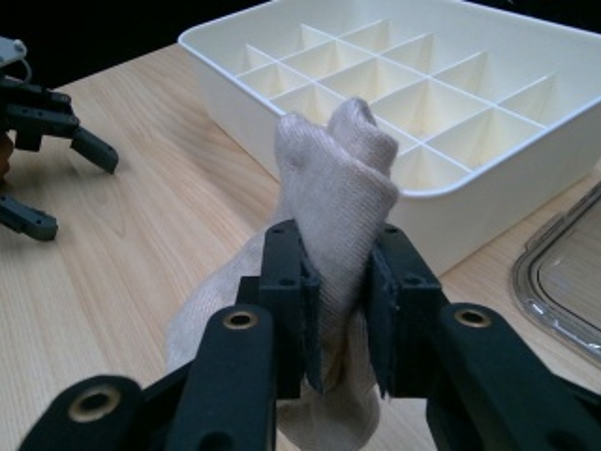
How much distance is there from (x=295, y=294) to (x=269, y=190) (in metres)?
0.241

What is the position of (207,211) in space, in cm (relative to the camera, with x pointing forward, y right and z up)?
(30.0, -6.8, 1.0)

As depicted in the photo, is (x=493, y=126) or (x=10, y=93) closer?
(x=493, y=126)

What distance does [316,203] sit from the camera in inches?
3.57

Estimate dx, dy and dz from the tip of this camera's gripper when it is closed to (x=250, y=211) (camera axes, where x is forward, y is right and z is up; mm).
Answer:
(182, -43, 17)

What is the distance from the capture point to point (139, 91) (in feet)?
1.526

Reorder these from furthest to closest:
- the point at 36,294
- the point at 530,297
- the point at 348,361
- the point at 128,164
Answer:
the point at 128,164, the point at 36,294, the point at 530,297, the point at 348,361

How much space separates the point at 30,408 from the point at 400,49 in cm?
35.7

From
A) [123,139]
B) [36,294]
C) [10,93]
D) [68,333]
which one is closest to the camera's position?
[68,333]

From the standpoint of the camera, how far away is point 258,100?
248mm

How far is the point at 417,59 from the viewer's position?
0.359 m

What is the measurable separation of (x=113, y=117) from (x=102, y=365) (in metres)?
0.294

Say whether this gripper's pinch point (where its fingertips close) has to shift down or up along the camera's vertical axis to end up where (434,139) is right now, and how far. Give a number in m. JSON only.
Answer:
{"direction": "up", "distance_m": 0.058}

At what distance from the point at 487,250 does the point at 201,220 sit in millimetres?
190

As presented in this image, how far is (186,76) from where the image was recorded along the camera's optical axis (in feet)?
1.561

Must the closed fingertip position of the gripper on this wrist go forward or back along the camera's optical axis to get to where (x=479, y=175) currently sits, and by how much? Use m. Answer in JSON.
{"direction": "forward", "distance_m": 0.064}

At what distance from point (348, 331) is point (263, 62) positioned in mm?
332

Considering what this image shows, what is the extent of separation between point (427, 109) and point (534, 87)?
71 mm

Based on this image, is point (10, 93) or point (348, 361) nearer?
point (348, 361)

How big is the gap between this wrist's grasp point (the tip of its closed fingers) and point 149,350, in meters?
0.157

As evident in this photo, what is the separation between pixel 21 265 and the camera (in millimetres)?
283

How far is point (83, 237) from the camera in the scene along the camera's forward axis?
297mm

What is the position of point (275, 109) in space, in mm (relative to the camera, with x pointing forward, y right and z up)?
(234, -15, 66)

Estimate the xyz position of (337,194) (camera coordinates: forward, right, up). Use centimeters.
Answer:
(8.7, 0.8, 0.7)

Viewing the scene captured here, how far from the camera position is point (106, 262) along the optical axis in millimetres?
276

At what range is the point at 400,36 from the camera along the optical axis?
383mm

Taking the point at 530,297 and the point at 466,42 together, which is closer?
the point at 530,297
